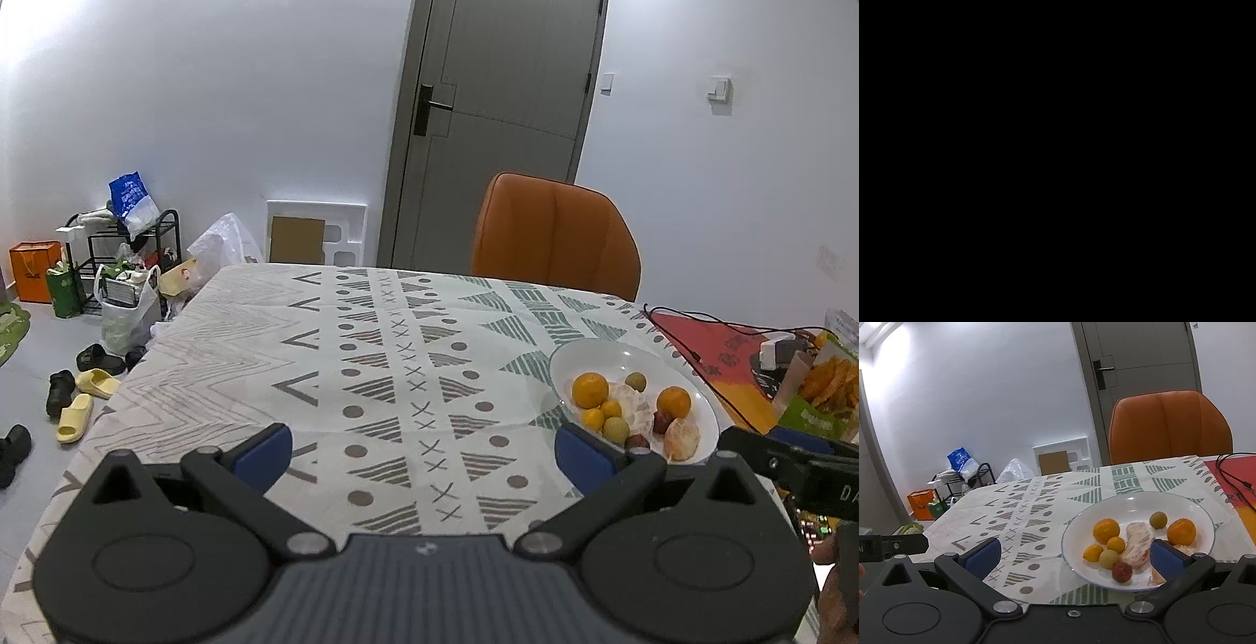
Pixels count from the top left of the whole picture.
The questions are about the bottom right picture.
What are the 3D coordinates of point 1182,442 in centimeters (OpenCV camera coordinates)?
(47.0, -15.7, 78.1)

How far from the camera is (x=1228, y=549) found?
239 millimetres

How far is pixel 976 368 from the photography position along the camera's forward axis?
175.6cm

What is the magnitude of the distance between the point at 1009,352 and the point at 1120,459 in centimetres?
145.7

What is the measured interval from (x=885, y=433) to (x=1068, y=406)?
7.337 feet

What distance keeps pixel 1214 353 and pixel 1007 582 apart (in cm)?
161.2

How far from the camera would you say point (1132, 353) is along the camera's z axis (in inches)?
57.90

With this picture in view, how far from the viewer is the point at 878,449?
2135 millimetres

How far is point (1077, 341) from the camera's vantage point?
152.1cm

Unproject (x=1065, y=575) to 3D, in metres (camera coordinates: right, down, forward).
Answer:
(0.010, 0.126, 0.302)

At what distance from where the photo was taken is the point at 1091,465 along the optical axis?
1874mm

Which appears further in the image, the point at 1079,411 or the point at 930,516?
the point at 930,516

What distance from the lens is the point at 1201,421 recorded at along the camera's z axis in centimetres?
72.7

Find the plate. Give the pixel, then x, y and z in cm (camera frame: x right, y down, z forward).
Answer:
(1133,502), at (12.5, 3.1, 37.0)

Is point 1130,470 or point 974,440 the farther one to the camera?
point 974,440

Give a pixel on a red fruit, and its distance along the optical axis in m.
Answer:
[1121, 571], 0.252 m

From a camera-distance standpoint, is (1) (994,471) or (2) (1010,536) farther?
(1) (994,471)

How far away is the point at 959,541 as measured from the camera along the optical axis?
0.44 m

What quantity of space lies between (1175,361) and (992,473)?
1851mm
